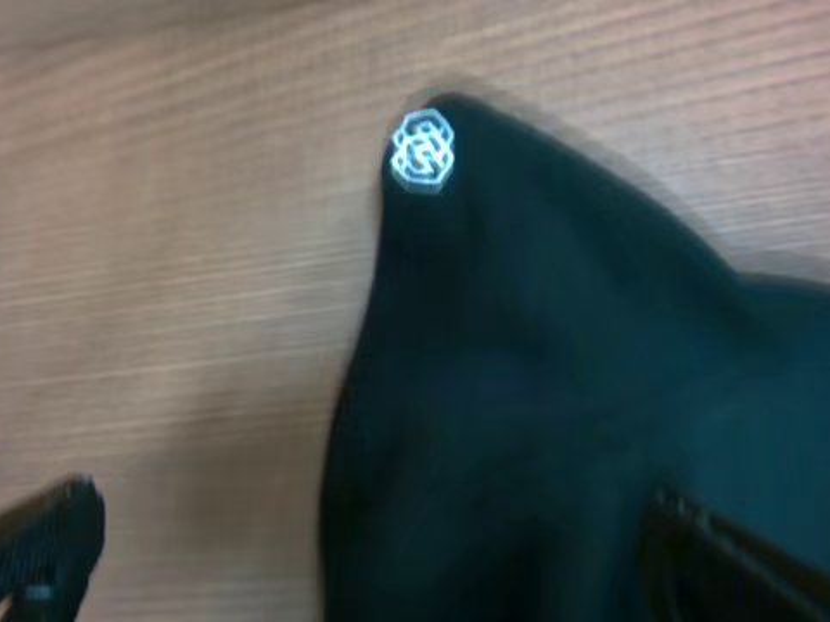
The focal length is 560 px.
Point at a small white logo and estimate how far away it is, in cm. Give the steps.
Location: (424, 158)
Endpoints: (395, 151), (452, 151)
Apparent size = 452 − 395 = 57 px
Physical size ≈ 2.0 cm
Depth = focal length × physical size / apparent size = 560 × 2.0 / 57 = 19.6 cm
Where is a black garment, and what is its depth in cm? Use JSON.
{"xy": [585, 372], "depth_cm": 18.4}
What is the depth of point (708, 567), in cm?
7.6
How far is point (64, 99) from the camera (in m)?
0.221
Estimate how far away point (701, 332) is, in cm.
18.2
